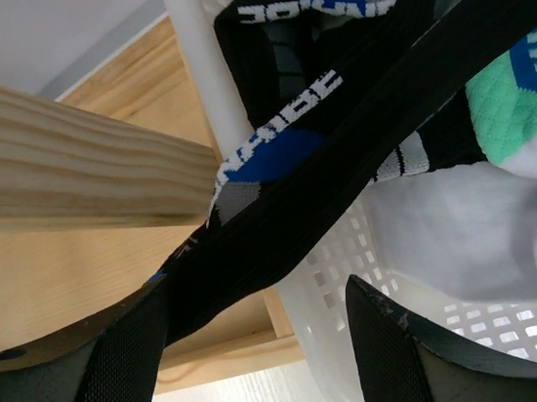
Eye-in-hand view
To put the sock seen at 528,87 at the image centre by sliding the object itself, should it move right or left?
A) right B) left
B)

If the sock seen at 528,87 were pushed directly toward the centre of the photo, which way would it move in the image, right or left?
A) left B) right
A)

